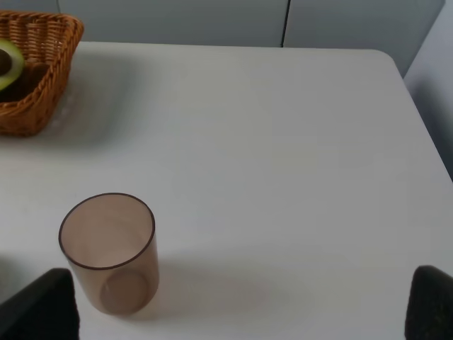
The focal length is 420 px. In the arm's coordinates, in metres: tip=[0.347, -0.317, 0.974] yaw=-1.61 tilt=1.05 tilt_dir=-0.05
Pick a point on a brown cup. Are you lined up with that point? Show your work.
Brown cup: at (110, 251)
Where the gripper would land, going straight down: below the image
Gap right in the image: about -0.103 m
Gap up in the image: about 0.132 m
Image right, in the arm's axes = (cos(yaw), sin(yaw)) = (cos(-1.61), sin(-1.61)) = (-0.039, -0.999)
Image up, in the arm's axes = (-sin(yaw), cos(yaw)) = (0.999, -0.039)
Move = gap right * image right + gap up * image up = -0.103 * (-0.039, -0.999) + 0.132 * (0.999, -0.039) = (0.136, 0.098) m
Target = tip + move = (0.347, -0.317) + (0.136, 0.098) = (0.483, -0.219) m
Distance to move = sqrt(0.136^2 + 0.098^2) = 0.168 m
Lined up (within 0.02 m)? 0.168 >= 0.02, so no
